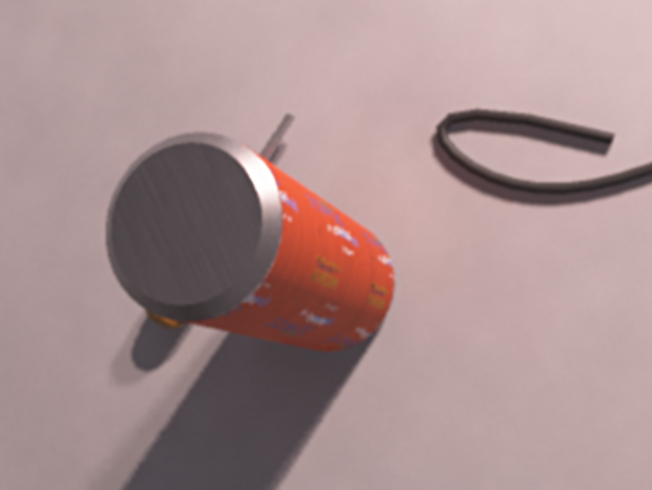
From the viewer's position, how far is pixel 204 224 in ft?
0.890

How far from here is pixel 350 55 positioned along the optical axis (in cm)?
41.3

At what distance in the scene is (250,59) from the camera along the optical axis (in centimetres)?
42.7

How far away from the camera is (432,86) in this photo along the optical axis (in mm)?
400

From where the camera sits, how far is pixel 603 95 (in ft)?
1.240

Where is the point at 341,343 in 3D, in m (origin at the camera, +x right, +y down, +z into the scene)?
(0.006, 0.037, 0.373)

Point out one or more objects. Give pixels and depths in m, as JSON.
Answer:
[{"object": "can", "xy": [243, 248], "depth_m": 0.267}]

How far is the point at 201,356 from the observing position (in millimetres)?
411

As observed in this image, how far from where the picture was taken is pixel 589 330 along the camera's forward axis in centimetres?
36.5

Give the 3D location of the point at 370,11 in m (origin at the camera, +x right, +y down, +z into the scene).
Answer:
(0.019, -0.096, 0.414)

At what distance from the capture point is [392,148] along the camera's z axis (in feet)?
1.315
